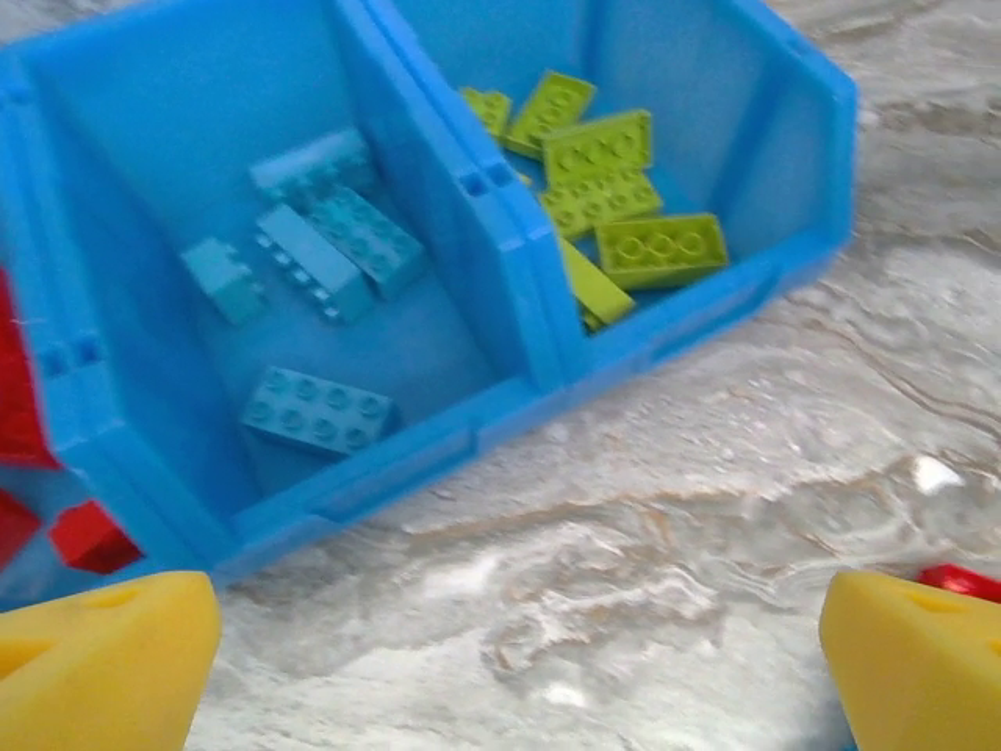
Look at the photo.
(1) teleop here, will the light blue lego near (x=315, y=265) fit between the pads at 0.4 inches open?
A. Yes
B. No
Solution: B. No
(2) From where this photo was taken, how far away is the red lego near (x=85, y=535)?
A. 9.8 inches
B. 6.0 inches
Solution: A. 9.8 inches
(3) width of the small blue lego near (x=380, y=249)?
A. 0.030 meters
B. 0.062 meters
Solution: A. 0.030 meters
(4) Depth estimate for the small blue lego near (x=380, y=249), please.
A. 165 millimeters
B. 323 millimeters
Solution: B. 323 millimeters
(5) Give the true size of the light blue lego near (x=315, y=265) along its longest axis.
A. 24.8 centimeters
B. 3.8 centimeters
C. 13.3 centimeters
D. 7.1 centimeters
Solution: D. 7.1 centimeters
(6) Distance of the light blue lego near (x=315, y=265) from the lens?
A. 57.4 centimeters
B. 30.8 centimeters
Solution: B. 30.8 centimeters
